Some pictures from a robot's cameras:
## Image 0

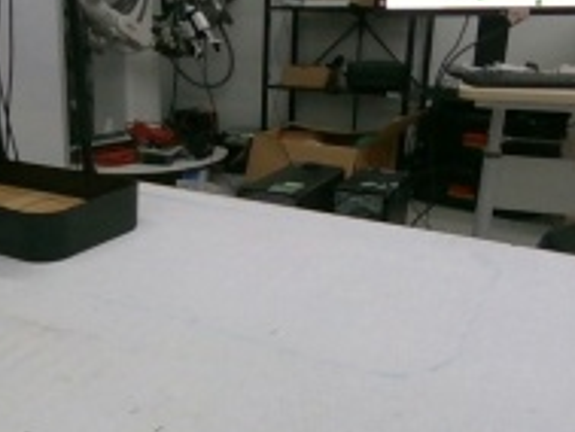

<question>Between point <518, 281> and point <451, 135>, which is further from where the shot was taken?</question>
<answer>Point <451, 135></answer>
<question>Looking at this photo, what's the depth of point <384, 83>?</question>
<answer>Roughly 3.03 metres</answer>
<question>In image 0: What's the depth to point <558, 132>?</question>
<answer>Roughly 2.65 metres</answer>
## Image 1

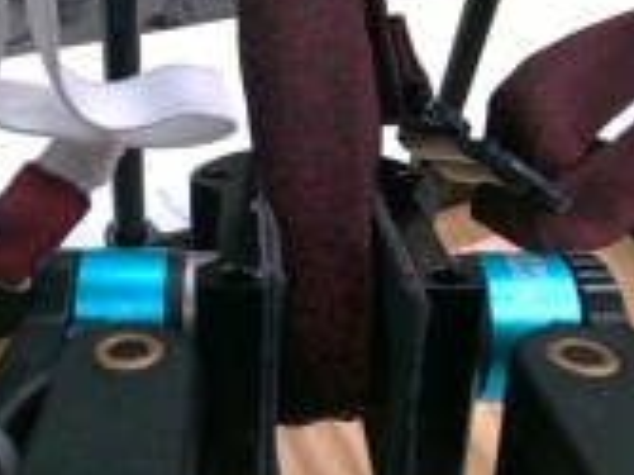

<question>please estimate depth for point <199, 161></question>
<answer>Roughly 0.27 metres</answer>
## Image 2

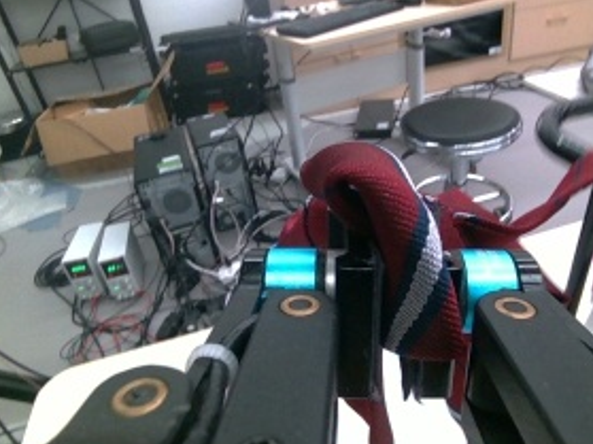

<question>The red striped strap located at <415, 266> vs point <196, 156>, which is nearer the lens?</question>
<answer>The red striped strap located at <415, 266></answer>
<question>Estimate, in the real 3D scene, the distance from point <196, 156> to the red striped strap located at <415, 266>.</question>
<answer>Roughly 1.47 metres</answer>
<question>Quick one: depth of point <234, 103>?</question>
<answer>Roughly 2.66 metres</answer>
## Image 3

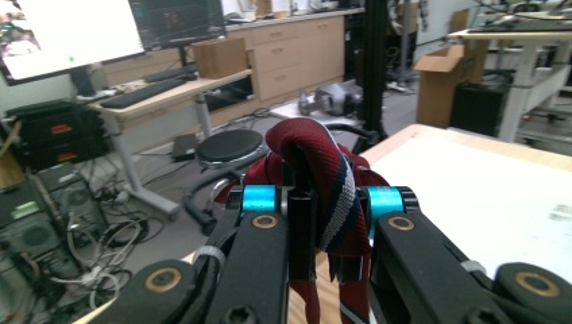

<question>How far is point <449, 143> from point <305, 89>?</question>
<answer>Roughly 2.82 metres</answer>
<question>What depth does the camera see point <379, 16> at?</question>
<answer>Roughly 1.32 metres</answer>
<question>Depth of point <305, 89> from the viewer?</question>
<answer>Roughly 3.36 metres</answer>
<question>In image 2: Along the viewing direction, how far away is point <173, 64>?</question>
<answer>Roughly 2.49 metres</answer>
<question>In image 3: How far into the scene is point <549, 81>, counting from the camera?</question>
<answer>Roughly 1.89 metres</answer>
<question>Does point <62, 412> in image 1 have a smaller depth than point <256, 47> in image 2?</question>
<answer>Yep</answer>
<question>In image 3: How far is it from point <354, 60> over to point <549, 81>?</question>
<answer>Roughly 2.06 metres</answer>
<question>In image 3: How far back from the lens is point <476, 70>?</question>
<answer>Roughly 2.22 metres</answer>
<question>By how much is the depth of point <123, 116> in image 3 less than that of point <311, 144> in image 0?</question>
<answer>1.53 metres</answer>
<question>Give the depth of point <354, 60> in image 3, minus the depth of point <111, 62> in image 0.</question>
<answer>0.62 metres</answer>
